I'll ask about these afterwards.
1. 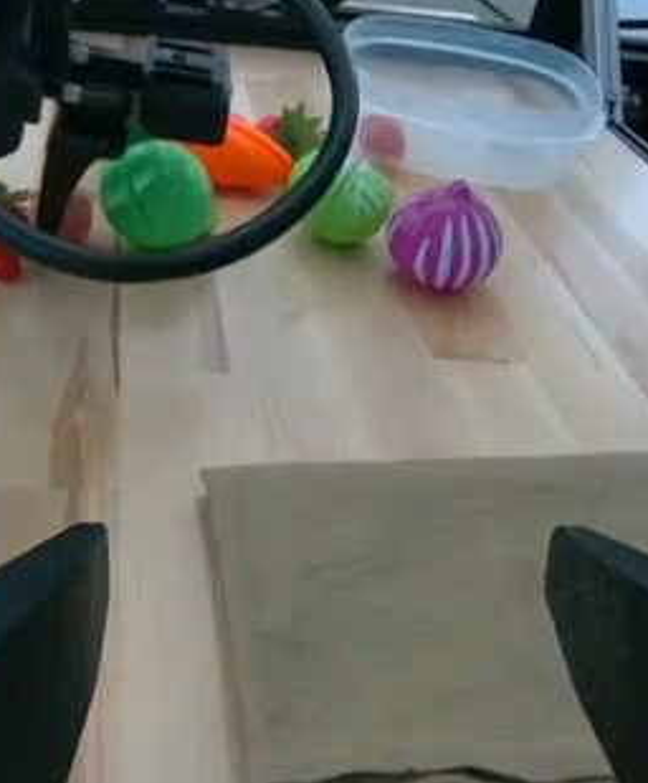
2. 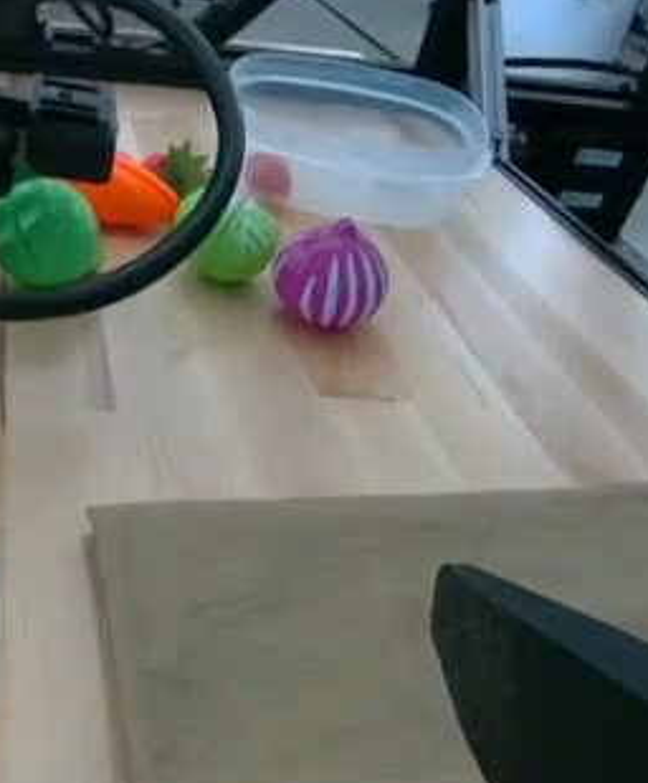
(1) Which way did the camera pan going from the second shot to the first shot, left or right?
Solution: Left
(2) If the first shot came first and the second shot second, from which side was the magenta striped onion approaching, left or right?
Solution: Right
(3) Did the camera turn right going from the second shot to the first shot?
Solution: No
